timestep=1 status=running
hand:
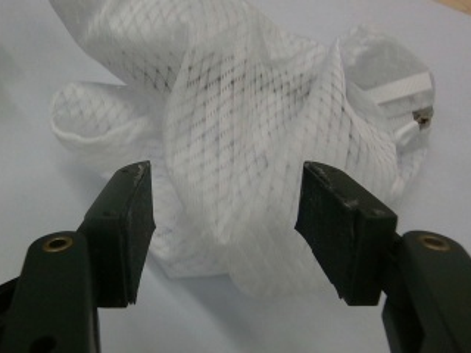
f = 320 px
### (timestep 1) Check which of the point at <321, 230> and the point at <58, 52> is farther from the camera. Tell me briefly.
It's the point at <58, 52>.

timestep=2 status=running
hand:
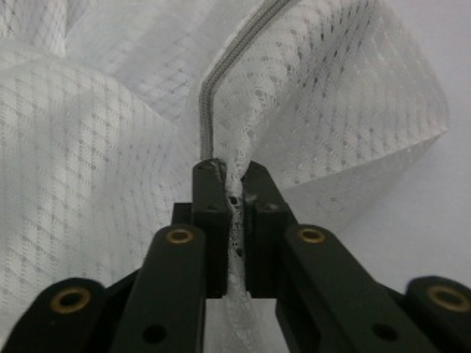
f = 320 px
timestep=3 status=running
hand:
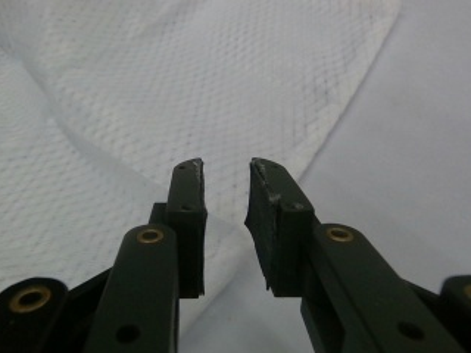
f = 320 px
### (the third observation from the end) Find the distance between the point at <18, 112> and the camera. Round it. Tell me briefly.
The depth is 25cm.

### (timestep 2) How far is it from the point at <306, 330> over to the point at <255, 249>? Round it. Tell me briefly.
Roughly 2cm.

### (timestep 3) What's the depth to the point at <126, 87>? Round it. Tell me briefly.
Estimated at 21cm.

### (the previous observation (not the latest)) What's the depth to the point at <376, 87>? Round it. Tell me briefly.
Its depth is about 15cm.

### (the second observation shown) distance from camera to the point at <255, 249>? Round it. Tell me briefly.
8cm, roughly.

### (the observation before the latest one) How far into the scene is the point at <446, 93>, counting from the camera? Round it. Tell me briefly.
Its depth is about 19cm.

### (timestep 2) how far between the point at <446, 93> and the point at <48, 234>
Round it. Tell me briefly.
It's about 23cm.

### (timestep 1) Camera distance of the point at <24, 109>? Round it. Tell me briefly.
The point at <24, 109> sits about 25cm away.

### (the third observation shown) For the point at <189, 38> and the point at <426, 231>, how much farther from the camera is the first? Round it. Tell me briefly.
Close to 9cm.

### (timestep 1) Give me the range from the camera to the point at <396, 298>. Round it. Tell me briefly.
That's 7cm.

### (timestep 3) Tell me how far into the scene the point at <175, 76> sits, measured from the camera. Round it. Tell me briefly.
22cm.

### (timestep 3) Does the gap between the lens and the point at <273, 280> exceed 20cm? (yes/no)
No.

